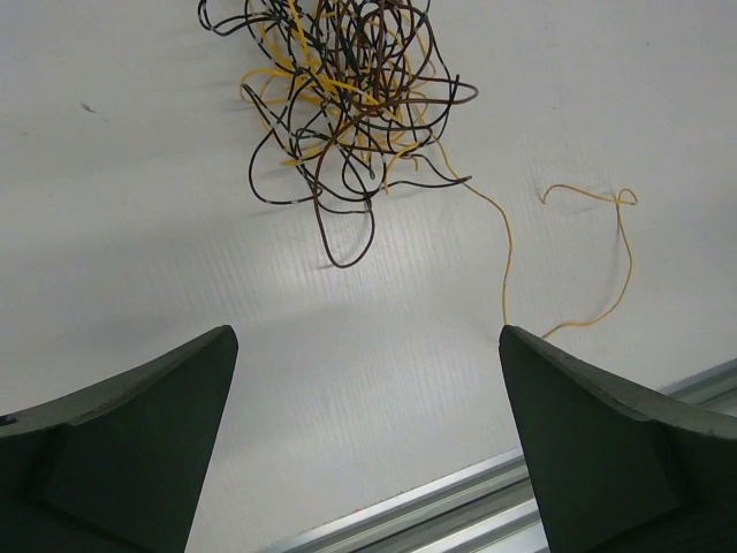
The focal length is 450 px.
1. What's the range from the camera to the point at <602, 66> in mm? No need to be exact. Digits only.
322
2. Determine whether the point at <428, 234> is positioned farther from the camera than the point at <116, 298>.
Yes
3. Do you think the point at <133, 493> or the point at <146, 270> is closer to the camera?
point at <133, 493>
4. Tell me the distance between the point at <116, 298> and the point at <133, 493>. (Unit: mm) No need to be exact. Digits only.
195
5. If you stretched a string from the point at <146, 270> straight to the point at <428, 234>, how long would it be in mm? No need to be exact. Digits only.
172
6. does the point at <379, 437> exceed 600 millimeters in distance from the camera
No
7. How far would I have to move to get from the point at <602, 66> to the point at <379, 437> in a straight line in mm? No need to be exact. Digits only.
309
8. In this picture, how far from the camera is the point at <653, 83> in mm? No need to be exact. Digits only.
333
